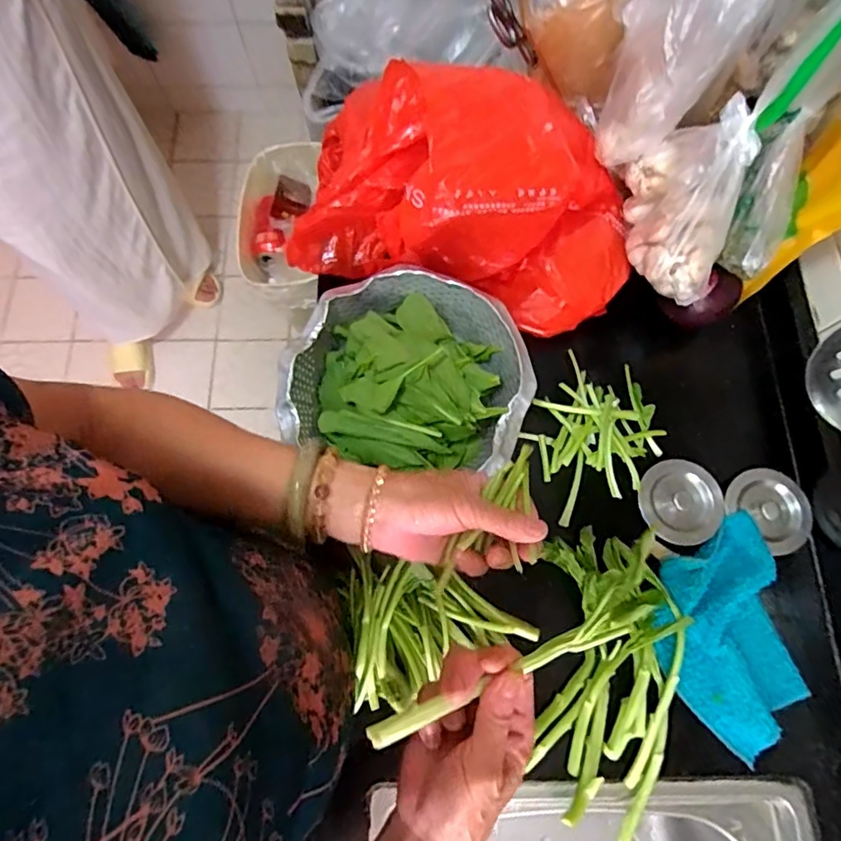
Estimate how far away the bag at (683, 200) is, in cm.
46.7
